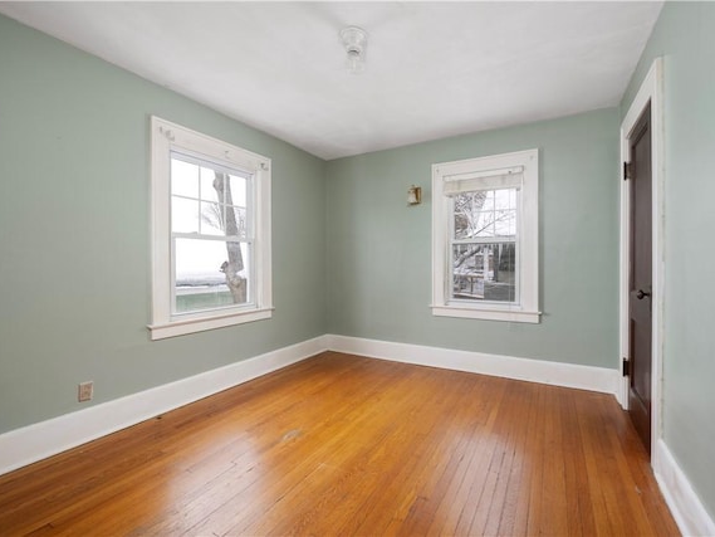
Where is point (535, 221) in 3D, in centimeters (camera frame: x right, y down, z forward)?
(178, -46, 308)

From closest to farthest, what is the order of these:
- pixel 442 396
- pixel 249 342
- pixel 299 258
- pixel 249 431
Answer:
pixel 249 431
pixel 442 396
pixel 249 342
pixel 299 258

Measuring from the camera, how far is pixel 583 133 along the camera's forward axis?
2883 mm

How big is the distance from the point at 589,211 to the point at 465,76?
171cm

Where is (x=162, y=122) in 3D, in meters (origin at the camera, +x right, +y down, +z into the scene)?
(-1.53, -1.15, 2.64)

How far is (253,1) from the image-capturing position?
5.78 feet

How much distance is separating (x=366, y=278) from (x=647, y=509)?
10.4 feet

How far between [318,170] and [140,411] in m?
3.21

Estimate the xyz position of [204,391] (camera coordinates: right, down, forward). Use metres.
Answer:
(-1.34, 1.09, 2.93)

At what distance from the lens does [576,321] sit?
116 inches

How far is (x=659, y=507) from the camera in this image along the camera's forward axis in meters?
1.46

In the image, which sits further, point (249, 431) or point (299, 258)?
point (299, 258)

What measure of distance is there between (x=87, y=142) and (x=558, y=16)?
3.05 metres

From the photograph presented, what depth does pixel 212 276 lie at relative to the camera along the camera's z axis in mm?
3124

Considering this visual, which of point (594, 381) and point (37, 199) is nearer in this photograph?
point (37, 199)

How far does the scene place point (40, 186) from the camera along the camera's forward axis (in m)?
2.06

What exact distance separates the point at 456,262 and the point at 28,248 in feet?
11.4

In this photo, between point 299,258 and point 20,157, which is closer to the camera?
point 20,157

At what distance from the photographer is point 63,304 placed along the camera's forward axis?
2152mm

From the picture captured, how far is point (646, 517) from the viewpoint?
140cm

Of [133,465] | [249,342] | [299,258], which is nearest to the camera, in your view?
[133,465]

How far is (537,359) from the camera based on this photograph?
3.09m

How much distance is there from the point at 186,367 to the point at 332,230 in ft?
7.82
